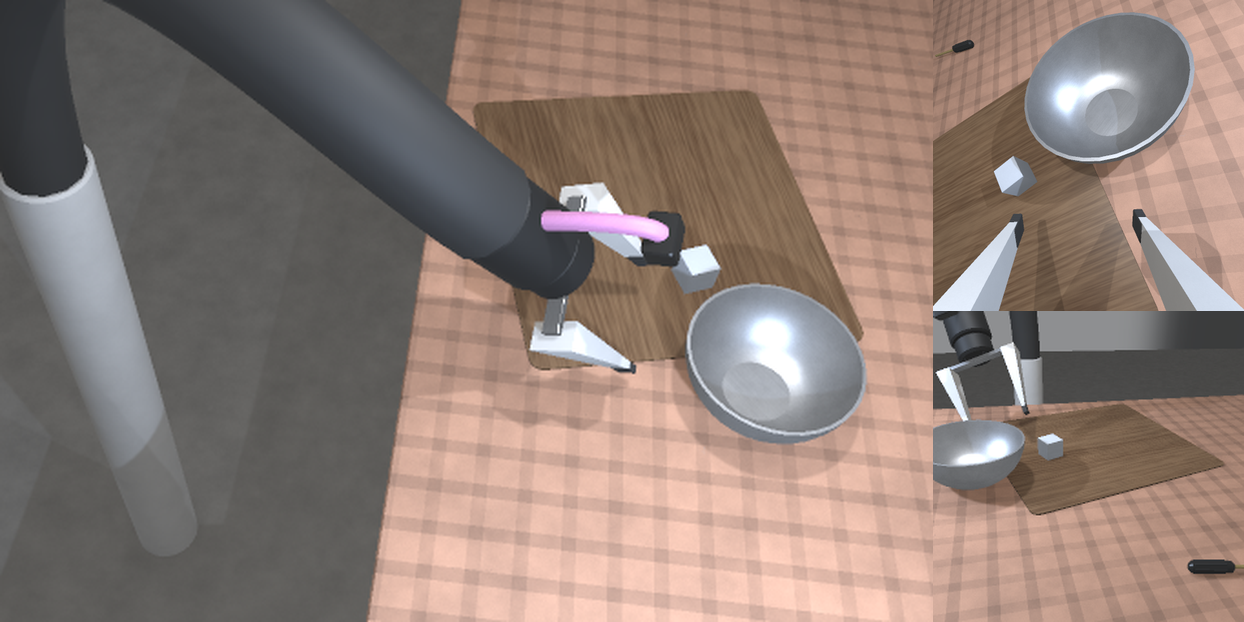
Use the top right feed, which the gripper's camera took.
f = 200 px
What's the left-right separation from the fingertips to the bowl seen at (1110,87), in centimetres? Right 4.0 centimetres.
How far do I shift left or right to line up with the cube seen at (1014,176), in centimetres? Left 6.7 centimetres.
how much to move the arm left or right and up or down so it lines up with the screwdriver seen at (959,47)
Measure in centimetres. Left 22.4 centimetres, then up 18.5 centimetres.
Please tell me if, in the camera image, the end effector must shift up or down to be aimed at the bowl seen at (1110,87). Up.
